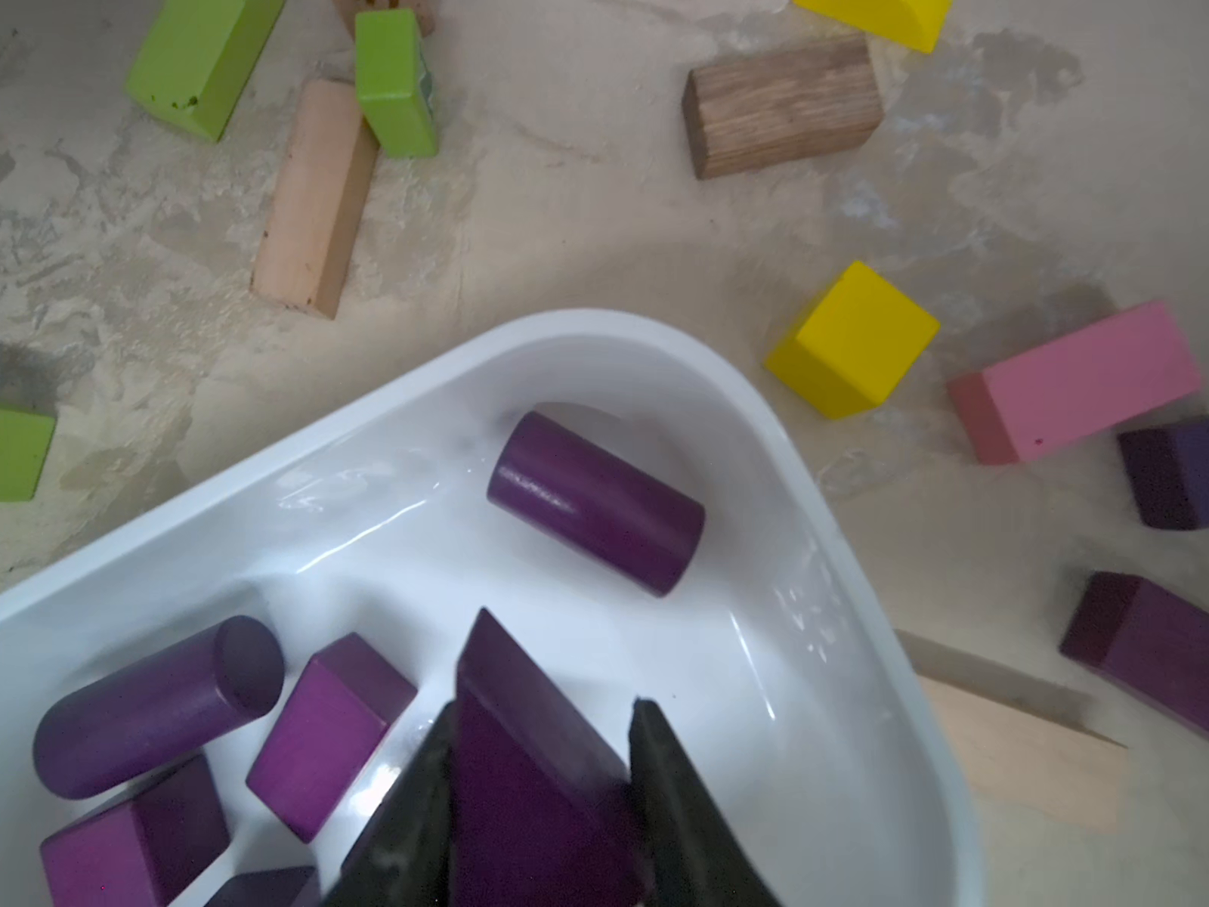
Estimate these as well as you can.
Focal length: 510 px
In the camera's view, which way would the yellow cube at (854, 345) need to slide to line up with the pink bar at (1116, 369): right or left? right
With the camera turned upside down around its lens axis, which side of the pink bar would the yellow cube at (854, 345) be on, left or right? right
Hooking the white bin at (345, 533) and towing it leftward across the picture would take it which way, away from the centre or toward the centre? away from the centre
